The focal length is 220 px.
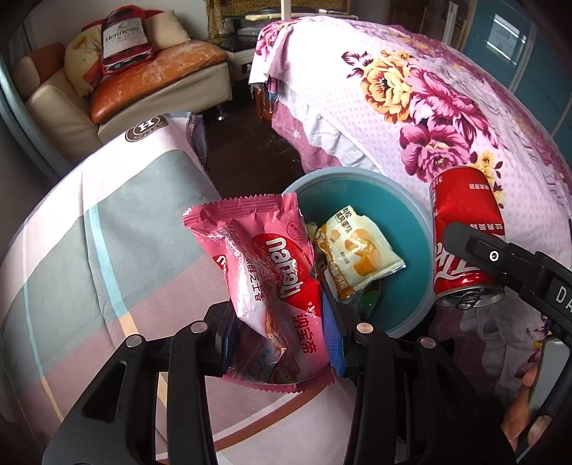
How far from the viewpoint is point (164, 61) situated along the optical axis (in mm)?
641

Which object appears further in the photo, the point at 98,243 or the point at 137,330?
the point at 98,243

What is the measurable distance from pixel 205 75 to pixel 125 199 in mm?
822

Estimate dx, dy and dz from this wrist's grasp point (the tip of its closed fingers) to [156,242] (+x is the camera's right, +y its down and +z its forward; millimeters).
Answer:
(-118, -26, 57)

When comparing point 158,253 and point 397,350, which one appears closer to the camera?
point 397,350

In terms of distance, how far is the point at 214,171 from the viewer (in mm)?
881

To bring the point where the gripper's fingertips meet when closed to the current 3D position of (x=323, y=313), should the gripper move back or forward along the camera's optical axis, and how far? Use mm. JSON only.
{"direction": "back", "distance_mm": 30}

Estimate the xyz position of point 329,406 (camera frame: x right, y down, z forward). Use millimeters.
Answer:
(38, 133, 126)

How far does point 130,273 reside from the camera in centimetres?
17.3

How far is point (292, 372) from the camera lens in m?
0.088

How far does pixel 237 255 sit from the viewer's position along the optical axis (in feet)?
0.320

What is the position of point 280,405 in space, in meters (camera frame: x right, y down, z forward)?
(0.000, 0.129, 0.128)

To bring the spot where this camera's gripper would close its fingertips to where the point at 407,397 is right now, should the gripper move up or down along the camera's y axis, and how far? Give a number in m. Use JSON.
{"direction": "down", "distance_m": 0.025}

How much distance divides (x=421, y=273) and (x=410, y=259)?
0.041 metres

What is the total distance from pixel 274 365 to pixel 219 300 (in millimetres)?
92

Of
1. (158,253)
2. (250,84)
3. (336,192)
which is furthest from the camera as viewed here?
(250,84)

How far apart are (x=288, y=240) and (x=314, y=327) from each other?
48 mm

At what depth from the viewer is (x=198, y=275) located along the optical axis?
6.86 inches

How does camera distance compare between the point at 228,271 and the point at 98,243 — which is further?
the point at 98,243

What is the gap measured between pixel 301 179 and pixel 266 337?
230mm

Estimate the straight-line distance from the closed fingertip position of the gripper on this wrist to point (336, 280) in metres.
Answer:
0.213

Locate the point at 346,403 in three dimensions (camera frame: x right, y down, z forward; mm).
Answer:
(55, 140, 133)

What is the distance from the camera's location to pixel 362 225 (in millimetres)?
310

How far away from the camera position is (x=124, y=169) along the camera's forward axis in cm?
23.5

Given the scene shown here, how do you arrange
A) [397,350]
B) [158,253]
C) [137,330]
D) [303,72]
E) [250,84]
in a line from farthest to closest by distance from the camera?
[250,84]
[303,72]
[158,253]
[137,330]
[397,350]

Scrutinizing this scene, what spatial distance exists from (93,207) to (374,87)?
461mm

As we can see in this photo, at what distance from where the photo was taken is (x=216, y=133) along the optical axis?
991mm
